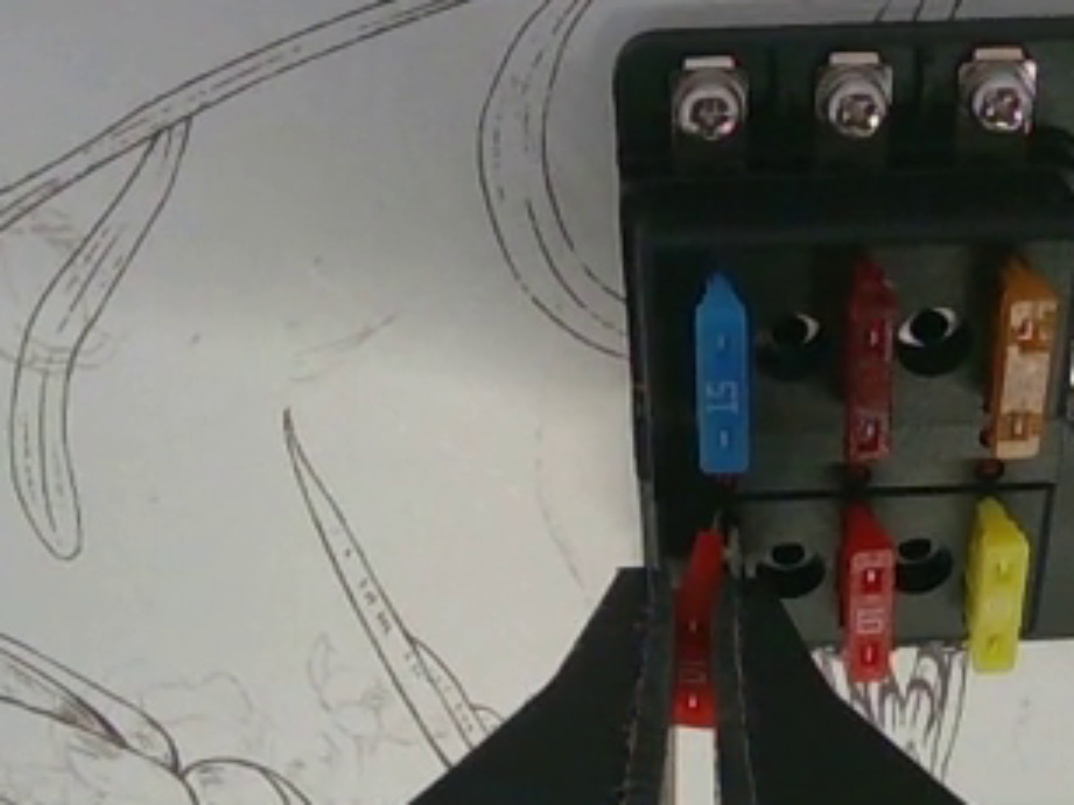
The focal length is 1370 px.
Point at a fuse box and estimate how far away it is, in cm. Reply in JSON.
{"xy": [928, 253], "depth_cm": 14.1}
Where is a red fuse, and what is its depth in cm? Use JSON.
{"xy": [865, 596], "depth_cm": 15.8}
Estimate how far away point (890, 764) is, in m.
0.091
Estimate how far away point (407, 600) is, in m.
0.188
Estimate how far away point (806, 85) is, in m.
0.144
